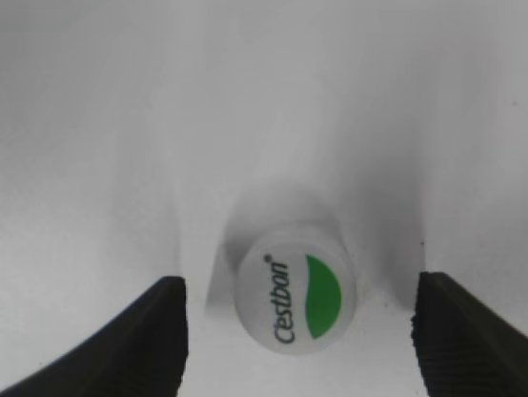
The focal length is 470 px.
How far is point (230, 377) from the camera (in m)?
0.129
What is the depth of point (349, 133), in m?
0.114
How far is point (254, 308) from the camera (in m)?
0.111
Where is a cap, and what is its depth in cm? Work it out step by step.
Pixel: (296, 299)
Opposite edges: (295, 225), (295, 354)
Size in pixels = 354 − 225 = 129 px
True size ≈ 3.1 cm
Depth = focal length × true size ÷ size in pixels = 470 × 3.1 ÷ 129 = 11.3 cm
